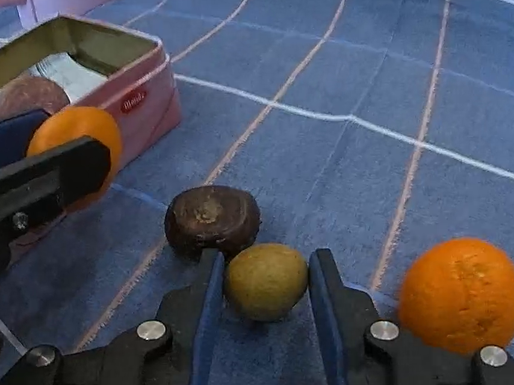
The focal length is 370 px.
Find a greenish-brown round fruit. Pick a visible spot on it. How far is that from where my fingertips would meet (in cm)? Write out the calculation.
Where the fingertips would meet: pixel (265, 265), depth ≈ 12.9 cm
Greenish-brown round fruit: pixel (266, 277), depth ≈ 11.3 cm
Forward = object depth - fingertip depth = 11.3 - 12.9 = -1.6 cm
Right of the fingertips ≈ 0.0 cm
Down from the fingertips ≈ -0.1 cm
Straight-line distance = √(forward² + right² + down²) = √((-1.6)² + 0.0² + (-0.1)²) = 1.6 cm
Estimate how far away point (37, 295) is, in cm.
13.4
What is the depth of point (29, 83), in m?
0.170
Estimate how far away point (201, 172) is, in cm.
18.1
